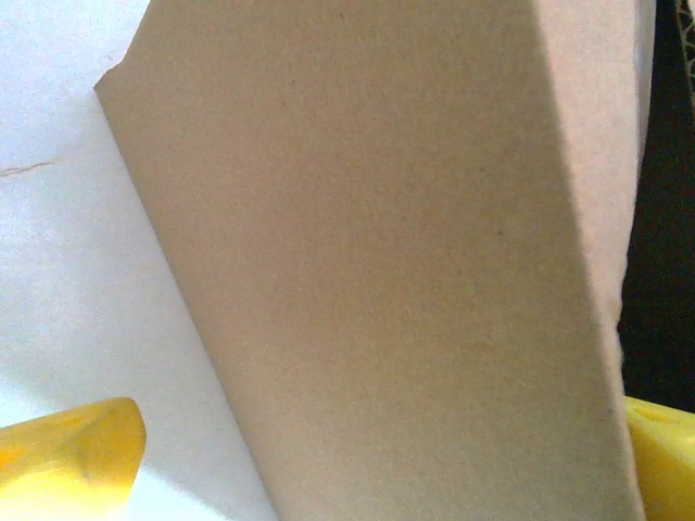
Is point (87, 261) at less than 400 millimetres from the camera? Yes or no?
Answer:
yes
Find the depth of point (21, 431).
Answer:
I'd estimate 75 millimetres.
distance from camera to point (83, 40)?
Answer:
157 millimetres.
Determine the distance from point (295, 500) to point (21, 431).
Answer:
Roughly 116 millimetres in a straight line.
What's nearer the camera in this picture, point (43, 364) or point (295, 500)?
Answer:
point (43, 364)
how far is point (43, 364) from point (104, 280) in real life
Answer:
I get 33 millimetres.
